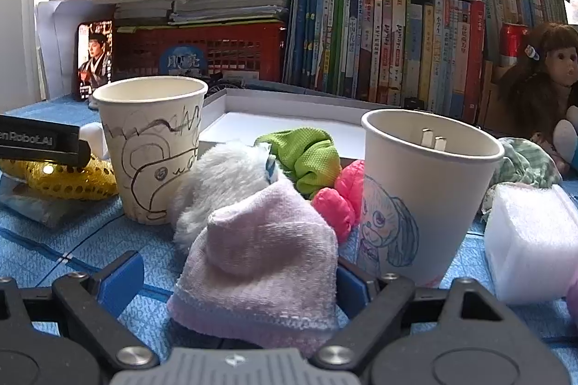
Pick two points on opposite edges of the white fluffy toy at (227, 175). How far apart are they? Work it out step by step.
Real size ≈ 7.6 cm
Edge pixels: (171, 223), (263, 146)
Size in pixels = √((263 - 171)² + (223 - 146)²) = 120 px
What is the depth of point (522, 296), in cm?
13.6
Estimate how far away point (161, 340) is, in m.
0.143
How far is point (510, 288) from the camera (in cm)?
13.9
